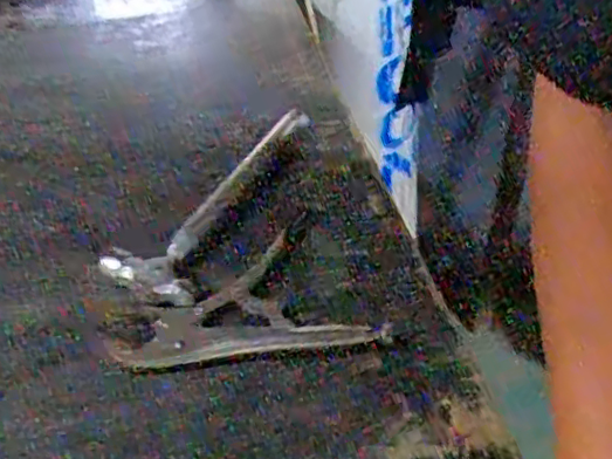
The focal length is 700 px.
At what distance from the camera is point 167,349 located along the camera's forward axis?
519 millimetres

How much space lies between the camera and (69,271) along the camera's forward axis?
0.558m

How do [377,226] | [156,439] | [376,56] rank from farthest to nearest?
[376,56] → [377,226] → [156,439]

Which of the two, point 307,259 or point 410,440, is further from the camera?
point 307,259

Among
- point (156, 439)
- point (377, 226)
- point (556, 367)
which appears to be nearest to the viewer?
point (556, 367)

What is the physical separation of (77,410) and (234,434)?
0.369ft

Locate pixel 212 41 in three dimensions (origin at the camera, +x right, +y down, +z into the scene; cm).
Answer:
(-13.5, -27.0, 100.1)

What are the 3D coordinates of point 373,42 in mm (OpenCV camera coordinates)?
(111, -305, 1149)

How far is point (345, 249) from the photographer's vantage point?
0.613 m

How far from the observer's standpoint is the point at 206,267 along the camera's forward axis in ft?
1.904

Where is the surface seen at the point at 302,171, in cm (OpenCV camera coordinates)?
(-0.3, -5.5, 66.2)

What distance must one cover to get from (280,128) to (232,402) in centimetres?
30.2

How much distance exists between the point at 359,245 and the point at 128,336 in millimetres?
213

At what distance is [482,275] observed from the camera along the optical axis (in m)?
0.545

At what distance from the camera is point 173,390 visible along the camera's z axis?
1.637 feet

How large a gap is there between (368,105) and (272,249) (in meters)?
0.683

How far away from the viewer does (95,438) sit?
475 millimetres

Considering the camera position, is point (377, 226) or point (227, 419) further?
point (377, 226)

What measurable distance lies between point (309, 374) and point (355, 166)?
0.795 feet

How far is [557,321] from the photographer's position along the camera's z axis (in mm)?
405

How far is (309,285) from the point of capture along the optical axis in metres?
0.585

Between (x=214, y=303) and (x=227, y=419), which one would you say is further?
(x=214, y=303)

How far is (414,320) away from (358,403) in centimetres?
8.2
